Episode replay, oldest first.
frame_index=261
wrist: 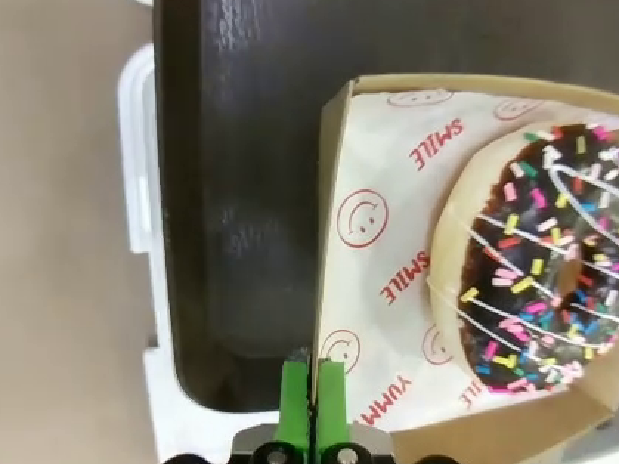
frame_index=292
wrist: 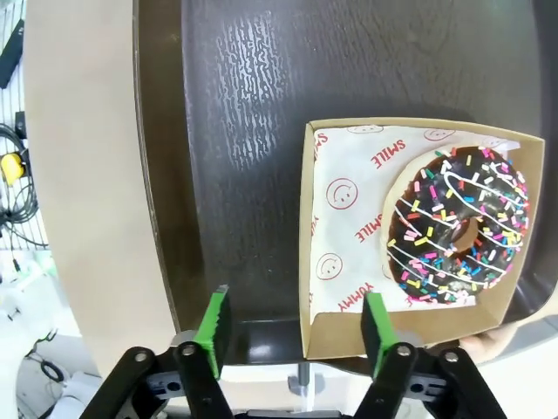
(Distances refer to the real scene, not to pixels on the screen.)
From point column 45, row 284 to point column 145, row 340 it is 31.3 cm.
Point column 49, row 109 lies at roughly 35.5 cm from the camera.
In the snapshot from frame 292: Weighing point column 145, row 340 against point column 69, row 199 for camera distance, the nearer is point column 69, row 199.
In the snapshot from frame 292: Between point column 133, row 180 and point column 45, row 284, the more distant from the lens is point column 45, row 284.
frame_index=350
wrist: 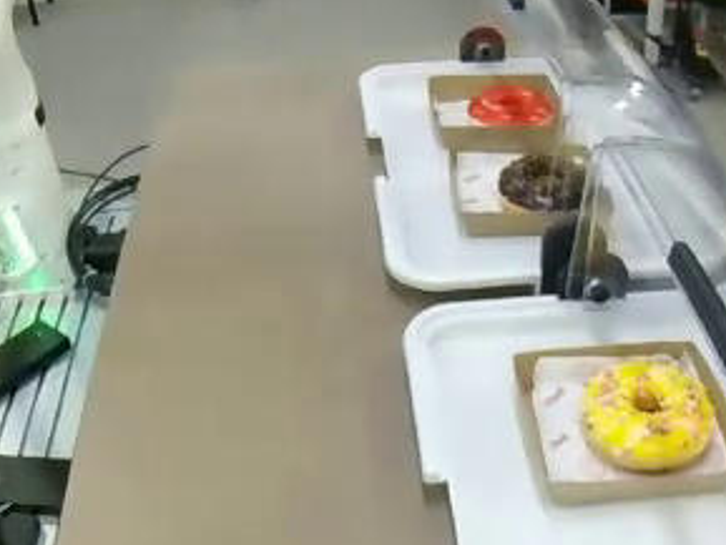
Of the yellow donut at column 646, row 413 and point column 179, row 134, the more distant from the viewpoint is point column 179, row 134.
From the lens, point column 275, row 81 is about 116.2 cm away.
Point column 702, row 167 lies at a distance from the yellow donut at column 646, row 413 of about 17.9 cm.
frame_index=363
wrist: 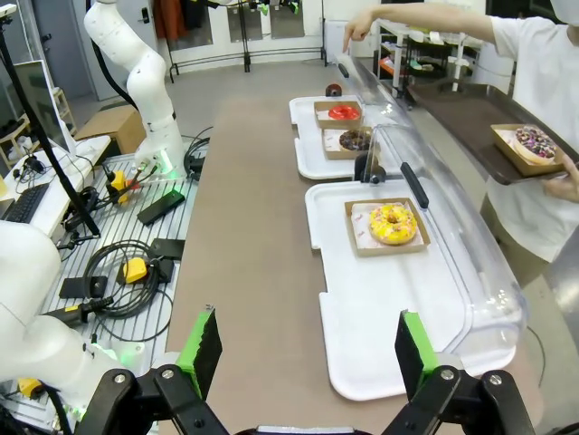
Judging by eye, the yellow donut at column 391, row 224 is 60.7 cm from the camera.
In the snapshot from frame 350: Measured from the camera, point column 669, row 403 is 60.4 cm away.
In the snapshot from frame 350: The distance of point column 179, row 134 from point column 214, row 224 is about 22.2 cm.
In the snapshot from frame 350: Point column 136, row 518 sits 59.6 cm from the camera.
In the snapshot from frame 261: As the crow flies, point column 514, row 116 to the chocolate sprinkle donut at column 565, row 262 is 4.5 cm.
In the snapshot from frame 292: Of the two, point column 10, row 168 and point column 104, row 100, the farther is point column 10, row 168.
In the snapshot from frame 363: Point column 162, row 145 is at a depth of 100.4 cm.
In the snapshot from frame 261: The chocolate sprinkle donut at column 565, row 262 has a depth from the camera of 14.3 cm.
